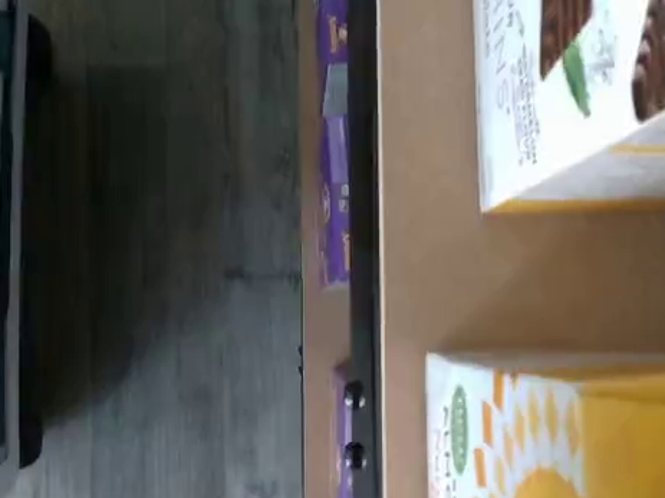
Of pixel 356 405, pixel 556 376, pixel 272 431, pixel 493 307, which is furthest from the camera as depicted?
pixel 272 431

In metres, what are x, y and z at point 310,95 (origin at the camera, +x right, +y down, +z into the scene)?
(-0.023, -0.165, 0.932)

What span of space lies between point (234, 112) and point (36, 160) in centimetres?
22.1

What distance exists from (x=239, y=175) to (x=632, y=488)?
89.2cm

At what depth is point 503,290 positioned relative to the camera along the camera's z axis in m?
0.253

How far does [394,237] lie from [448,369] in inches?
2.17

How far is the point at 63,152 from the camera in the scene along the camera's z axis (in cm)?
97.5

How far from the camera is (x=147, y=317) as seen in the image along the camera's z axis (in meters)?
0.963

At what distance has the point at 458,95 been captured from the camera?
0.847 ft

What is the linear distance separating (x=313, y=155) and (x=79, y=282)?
29.2cm

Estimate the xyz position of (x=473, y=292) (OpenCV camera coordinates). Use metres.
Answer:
(0.041, 0.013, 0.253)

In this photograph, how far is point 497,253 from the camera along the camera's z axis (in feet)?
0.833

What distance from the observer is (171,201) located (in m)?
0.978

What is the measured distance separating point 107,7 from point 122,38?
3.9 centimetres

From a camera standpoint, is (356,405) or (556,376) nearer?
(556,376)

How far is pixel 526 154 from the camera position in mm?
206

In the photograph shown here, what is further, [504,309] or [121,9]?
[121,9]

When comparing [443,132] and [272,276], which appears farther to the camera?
[272,276]

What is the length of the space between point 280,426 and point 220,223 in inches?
9.32

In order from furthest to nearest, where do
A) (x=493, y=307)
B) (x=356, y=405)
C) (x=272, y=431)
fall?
(x=272, y=431) → (x=356, y=405) → (x=493, y=307)

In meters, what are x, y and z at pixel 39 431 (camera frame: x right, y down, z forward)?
(-0.281, 0.175, 0.851)

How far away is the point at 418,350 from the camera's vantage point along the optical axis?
0.820 feet

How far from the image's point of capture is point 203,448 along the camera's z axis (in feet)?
3.124
